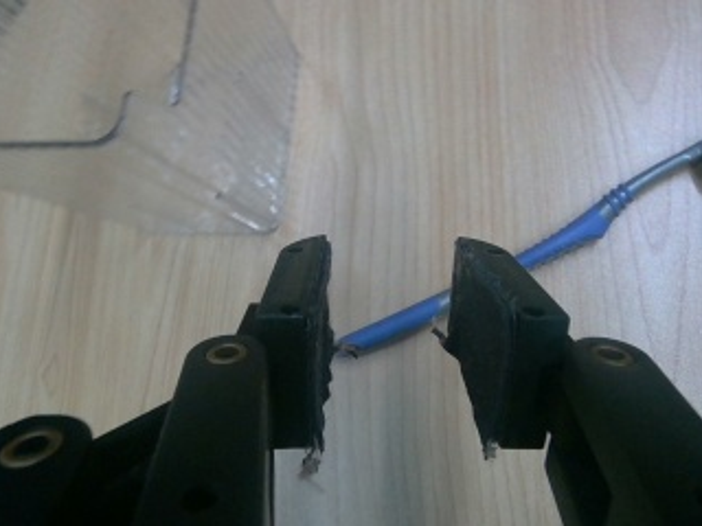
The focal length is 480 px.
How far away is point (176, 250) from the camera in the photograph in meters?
0.240

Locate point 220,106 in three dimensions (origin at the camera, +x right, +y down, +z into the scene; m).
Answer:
(-0.048, -0.057, 0.173)

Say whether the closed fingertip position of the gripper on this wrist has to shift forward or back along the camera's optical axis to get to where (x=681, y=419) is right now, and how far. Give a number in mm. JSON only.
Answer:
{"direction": "back", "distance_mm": 54}

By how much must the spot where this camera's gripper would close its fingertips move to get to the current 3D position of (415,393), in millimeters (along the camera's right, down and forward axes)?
(17, 45, 77)

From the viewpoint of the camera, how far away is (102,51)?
262 millimetres

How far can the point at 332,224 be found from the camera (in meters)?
0.218

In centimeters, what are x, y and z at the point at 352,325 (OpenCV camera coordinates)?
(0.0, 2.7, 20.5)

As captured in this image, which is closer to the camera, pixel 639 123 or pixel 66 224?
pixel 639 123

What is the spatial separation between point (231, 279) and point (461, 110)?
0.131 m

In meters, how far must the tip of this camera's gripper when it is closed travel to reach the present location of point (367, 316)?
0.091

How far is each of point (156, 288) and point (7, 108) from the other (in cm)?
9.9

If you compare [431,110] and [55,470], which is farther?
[431,110]

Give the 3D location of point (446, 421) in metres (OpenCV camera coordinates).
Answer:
(0.037, 0.062, 0.185)

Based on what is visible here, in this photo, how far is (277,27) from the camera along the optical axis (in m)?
0.219

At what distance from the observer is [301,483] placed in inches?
7.75

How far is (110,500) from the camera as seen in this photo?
2.29 inches

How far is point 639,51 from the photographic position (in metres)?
0.193

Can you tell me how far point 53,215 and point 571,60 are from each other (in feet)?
0.921

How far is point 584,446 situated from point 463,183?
5.99 inches

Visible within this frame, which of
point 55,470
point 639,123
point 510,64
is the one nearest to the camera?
point 55,470

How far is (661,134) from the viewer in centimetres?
18.4

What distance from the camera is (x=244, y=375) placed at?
69mm

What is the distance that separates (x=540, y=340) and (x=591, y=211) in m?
0.123

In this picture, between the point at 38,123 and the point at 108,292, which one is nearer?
the point at 38,123

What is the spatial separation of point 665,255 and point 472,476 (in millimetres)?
109

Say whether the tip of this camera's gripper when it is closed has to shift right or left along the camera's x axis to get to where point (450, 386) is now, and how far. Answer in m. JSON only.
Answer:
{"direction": "right", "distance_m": 0.031}

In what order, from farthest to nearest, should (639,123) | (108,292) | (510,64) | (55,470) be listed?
1. (108,292)
2. (510,64)
3. (639,123)
4. (55,470)
